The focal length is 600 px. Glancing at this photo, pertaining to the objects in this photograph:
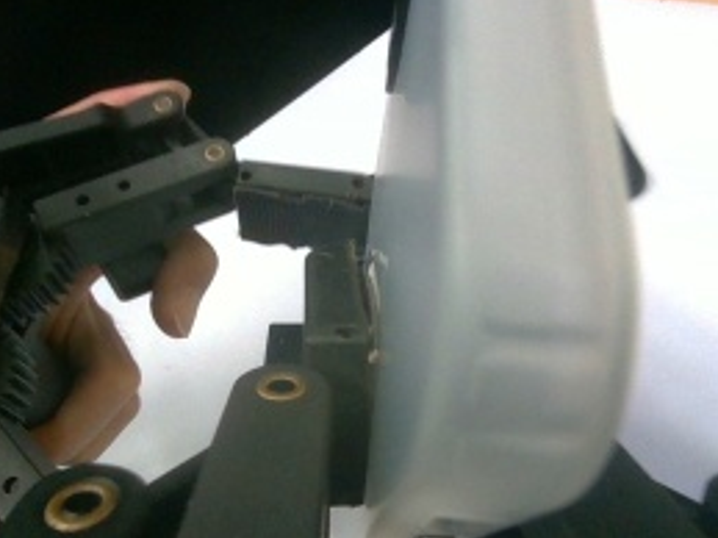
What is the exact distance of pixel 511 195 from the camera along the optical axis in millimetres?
46

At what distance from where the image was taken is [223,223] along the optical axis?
429 mm

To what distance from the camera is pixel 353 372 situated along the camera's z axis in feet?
0.258

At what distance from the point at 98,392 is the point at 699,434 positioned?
206mm

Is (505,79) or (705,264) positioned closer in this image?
(505,79)

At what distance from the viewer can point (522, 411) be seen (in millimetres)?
46

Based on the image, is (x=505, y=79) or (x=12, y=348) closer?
(x=505, y=79)

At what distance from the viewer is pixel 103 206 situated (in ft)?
0.441

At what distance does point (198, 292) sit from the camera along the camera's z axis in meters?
0.167

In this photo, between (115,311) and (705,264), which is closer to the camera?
(705,264)

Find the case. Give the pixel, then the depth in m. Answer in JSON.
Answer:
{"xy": [494, 248], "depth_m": 0.044}

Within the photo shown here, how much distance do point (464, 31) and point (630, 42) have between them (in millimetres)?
396

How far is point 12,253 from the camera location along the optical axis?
12.7cm

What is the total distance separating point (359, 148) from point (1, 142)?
0.311m

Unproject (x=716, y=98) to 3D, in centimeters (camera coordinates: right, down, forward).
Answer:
(18.7, -9.0, 33.2)

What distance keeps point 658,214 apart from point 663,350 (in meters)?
0.076

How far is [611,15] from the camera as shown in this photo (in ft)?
1.378

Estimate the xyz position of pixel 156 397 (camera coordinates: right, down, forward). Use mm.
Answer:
(-117, 75, 341)
